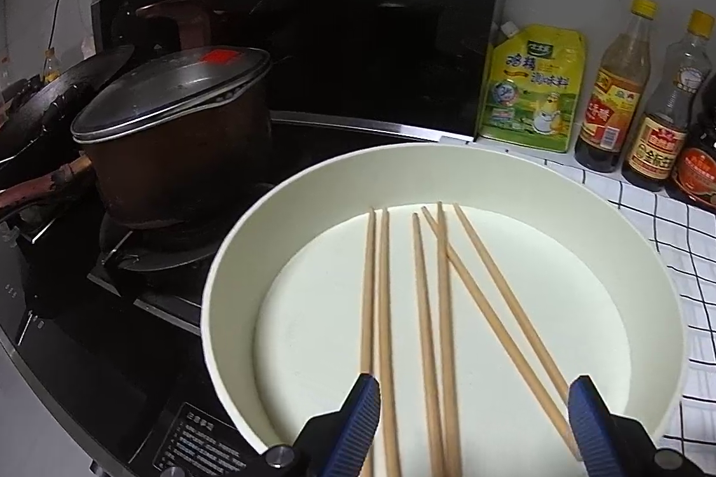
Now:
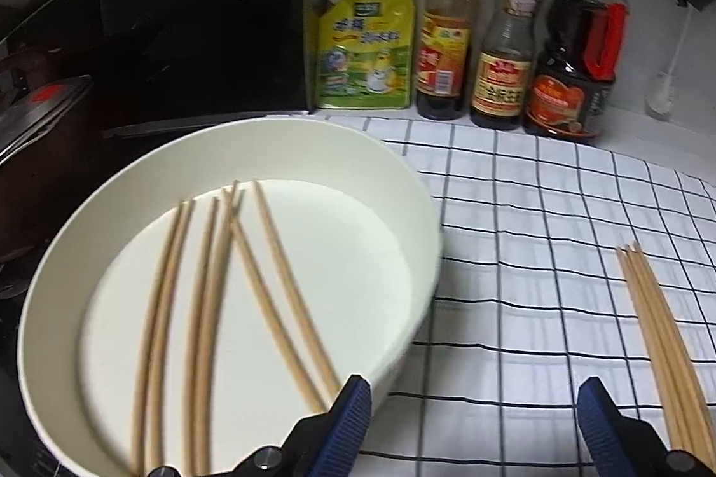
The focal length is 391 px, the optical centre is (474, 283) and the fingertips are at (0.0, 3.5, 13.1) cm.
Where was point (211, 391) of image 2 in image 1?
[457, 410]
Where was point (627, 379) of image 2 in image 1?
out of view
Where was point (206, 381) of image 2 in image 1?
[452, 399]
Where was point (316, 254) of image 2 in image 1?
[539, 294]
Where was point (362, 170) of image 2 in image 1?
[574, 217]
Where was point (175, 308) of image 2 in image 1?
[396, 324]
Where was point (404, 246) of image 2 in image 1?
[615, 298]
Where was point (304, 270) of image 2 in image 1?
[531, 308]
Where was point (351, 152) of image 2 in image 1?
[565, 198]
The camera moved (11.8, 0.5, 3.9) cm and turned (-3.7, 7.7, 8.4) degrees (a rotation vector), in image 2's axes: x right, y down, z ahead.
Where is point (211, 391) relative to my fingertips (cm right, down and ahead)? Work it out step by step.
Match in image 1: (457, 410)
Lens distortion: too large to triangulate
Depth by eye ~ 17.6 cm
Right of the camera ~ -14.7 cm
Down from the camera ~ 6.0 cm
Offset = (right, down, depth) - fingertips = (-14.7, 6.0, 17.6) - (0.0, 3.5, 13.1) = (-14.7, 2.5, 4.5) cm
Would closing now pinch that exact spot? no
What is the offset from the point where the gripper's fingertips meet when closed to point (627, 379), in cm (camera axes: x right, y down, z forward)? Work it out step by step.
Match in image 1: out of view, so can't triangulate
Depth by eye ~ 25.3 cm
Right of the camera ~ 10.7 cm
Down from the camera ~ 6.7 cm
Offset = (right, down, depth) - fingertips = (10.7, 6.7, 25.3) - (0.0, 3.5, 13.1) = (10.7, 3.2, 12.2) cm
Would closing now pinch that exact spot? no
